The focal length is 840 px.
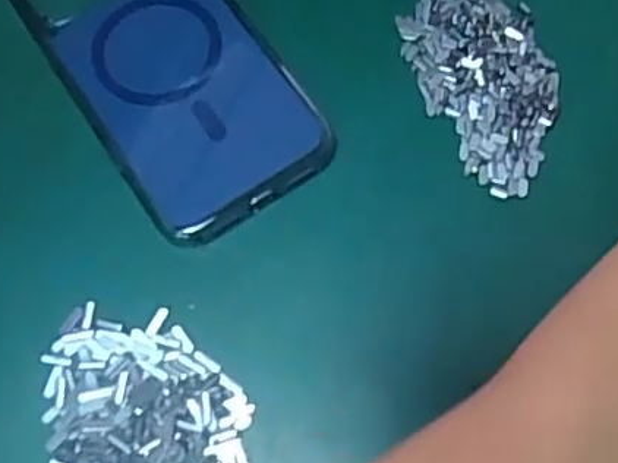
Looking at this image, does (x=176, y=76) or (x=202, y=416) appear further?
(x=176, y=76)

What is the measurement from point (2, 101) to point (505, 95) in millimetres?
213

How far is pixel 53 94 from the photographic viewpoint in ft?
1.171

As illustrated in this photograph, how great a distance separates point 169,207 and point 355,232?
0.075 metres

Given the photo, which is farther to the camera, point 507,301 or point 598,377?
point 507,301

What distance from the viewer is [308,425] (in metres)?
0.313

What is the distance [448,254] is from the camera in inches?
13.21

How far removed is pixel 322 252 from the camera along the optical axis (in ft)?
1.104

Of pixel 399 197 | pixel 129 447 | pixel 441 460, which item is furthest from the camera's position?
pixel 399 197

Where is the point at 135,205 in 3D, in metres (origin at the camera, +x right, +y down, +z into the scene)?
(-0.069, -0.010, 0.341)

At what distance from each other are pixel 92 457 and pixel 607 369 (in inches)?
7.19

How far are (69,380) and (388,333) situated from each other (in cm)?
12.0

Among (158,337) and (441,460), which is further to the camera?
(158,337)

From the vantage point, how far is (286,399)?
0.316 meters

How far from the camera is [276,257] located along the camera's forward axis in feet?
1.100

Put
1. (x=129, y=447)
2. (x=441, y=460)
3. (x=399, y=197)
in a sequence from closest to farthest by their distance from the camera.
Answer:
(x=441, y=460) → (x=129, y=447) → (x=399, y=197)

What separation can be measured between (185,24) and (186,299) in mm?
120

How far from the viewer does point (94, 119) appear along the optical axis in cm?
35.3

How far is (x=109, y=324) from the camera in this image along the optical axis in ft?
1.067

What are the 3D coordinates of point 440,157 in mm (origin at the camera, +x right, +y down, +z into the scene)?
(54, -30, 345)

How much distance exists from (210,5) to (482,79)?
0.399ft

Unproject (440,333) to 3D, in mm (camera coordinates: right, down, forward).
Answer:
(51, 39, 326)

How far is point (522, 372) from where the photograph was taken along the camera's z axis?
218mm
